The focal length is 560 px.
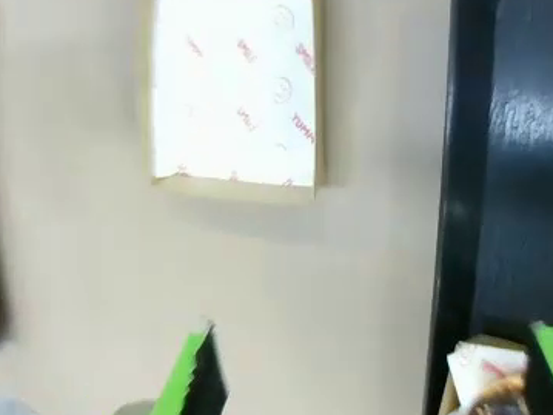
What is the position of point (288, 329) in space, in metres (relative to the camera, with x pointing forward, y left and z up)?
(0.392, -0.008, -0.086)

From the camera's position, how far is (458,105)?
267 mm

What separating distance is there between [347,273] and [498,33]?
0.577 feet

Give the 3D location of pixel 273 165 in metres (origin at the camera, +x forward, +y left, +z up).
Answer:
(0.363, 0.002, 0.027)

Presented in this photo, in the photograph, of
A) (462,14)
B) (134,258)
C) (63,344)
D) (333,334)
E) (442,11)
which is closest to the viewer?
(462,14)

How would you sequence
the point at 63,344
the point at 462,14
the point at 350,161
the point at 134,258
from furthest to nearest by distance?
the point at 63,344, the point at 134,258, the point at 350,161, the point at 462,14

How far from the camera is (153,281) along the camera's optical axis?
451mm

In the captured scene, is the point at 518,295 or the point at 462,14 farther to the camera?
the point at 518,295

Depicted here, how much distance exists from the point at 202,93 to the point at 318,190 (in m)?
0.106

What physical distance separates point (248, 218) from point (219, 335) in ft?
0.345

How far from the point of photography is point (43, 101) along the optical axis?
0.475 m

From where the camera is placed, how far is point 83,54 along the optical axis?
1.424 feet

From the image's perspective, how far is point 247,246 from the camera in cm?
39.2

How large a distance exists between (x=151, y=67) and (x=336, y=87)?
0.445 ft

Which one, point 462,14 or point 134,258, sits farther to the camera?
point 134,258

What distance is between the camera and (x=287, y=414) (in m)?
0.416

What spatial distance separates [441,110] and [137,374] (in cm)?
36.5

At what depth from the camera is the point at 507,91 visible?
271mm

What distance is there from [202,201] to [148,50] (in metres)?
0.118

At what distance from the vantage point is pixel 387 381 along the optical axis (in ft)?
1.185

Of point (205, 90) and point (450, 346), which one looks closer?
point (450, 346)

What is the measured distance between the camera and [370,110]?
1.047 feet

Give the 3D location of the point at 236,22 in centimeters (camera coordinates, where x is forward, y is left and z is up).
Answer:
(35.0, 2.8, 11.9)
